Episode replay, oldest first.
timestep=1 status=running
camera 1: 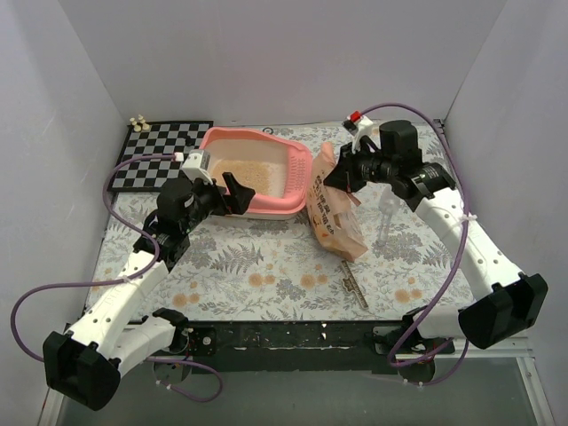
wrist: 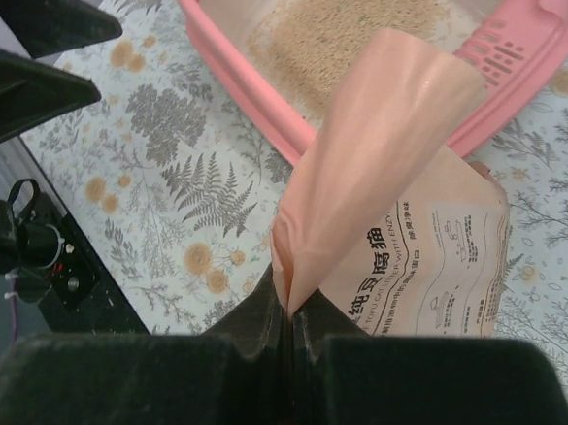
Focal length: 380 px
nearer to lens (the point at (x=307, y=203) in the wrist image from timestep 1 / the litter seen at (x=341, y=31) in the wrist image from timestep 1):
the point at (x=307, y=203) in the wrist image from timestep 1
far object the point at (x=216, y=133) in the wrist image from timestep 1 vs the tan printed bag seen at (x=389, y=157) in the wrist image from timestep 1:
the point at (x=216, y=133) in the wrist image from timestep 1
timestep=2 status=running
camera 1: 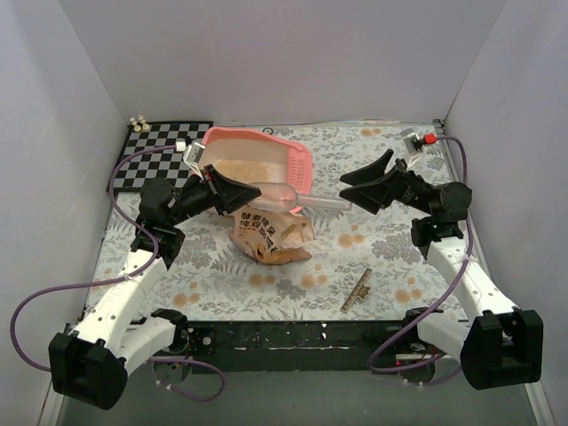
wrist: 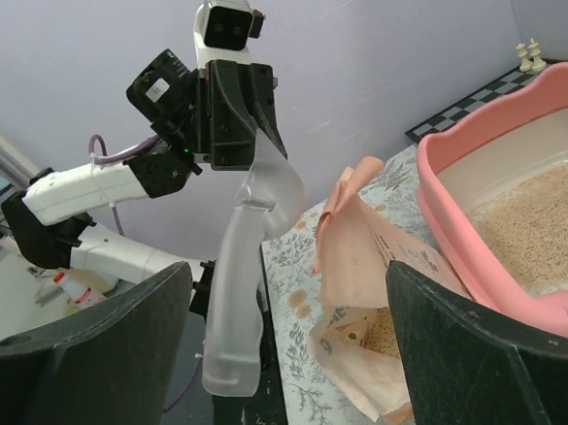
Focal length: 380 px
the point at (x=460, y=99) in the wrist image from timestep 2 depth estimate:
86 cm
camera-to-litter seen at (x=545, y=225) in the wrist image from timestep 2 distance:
49 cm
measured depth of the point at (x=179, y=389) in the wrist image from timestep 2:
68 cm
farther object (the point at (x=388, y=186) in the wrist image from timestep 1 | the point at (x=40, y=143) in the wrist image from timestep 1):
the point at (x=40, y=143) in the wrist image from timestep 1
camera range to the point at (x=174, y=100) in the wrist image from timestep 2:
40 cm
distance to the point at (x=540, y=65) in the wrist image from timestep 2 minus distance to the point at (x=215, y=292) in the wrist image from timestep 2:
59 cm
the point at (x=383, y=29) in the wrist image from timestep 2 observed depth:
78 cm
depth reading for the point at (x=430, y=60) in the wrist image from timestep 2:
82 cm
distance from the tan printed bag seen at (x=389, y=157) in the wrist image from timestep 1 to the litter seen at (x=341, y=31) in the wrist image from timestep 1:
42 cm
